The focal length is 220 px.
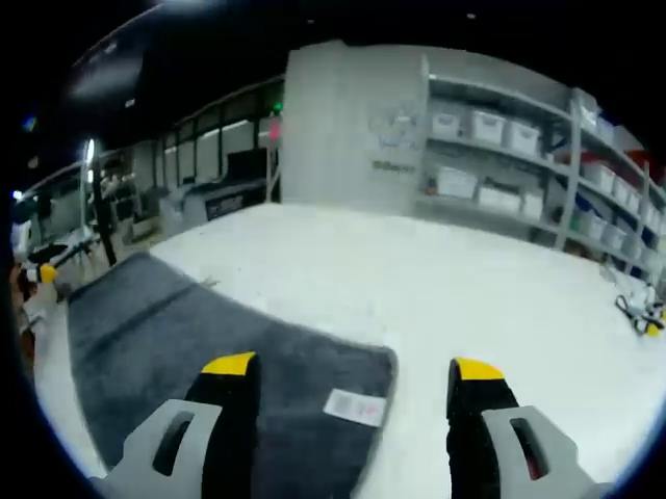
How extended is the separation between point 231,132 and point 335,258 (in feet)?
13.537

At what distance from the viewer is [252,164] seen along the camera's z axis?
2.942m

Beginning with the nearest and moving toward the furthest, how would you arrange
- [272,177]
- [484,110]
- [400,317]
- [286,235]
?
[400,317], [286,235], [484,110], [272,177]

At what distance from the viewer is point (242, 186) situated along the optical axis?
2.252m

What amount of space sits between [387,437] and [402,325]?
0.539 ft

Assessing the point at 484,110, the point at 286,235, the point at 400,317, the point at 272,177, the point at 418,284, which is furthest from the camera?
the point at 272,177

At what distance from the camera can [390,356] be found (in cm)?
24.4

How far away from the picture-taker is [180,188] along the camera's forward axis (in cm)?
180.5

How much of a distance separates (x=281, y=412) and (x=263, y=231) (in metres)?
0.577

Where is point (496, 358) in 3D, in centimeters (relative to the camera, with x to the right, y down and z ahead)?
(20.1, 13.0, 22.1)

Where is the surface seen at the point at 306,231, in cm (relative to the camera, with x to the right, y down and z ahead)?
(-11.7, -8.9, 65.3)

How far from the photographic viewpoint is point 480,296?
354mm

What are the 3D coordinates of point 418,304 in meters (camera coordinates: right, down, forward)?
(0.119, 0.070, 0.340)

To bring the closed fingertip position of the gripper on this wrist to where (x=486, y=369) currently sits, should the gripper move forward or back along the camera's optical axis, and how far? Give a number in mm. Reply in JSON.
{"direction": "back", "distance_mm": 45}

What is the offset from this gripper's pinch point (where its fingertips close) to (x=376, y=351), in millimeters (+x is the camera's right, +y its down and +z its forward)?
(26, 55, 123)

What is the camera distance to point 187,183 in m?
1.963

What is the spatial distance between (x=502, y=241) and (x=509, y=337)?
53.6 cm

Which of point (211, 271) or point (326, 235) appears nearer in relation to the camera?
point (211, 271)

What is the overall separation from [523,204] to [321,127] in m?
2.469

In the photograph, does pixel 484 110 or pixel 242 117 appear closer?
pixel 484 110

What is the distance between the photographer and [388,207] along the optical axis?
2518mm

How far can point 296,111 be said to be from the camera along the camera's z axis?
2.400 m

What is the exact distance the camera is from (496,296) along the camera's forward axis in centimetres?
35.1

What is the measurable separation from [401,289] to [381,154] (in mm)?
2290

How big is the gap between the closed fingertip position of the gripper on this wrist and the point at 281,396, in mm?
128

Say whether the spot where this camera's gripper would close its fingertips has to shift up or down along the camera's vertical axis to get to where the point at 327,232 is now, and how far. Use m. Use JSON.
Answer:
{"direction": "up", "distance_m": 0.140}

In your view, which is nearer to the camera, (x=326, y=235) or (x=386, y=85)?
(x=326, y=235)
